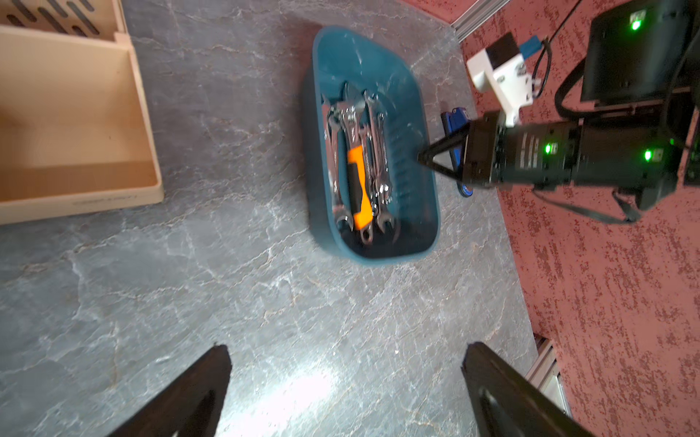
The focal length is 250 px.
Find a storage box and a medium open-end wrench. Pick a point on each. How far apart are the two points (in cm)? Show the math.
Storage box: at (78, 160), depth ≈ 17.9 cm
Medium open-end wrench: at (331, 128), depth ≈ 32.3 cm
Difference across the image ≈ 19.0 cm
Depth difference = 32.3 - 17.9 = 14.4 cm
Distance = √(difference across the image² + depth difference²) = √(19.0² + 14.4²) = 23.8 cm
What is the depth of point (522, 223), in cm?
58.6
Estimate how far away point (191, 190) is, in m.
0.223
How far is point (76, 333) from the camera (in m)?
0.170
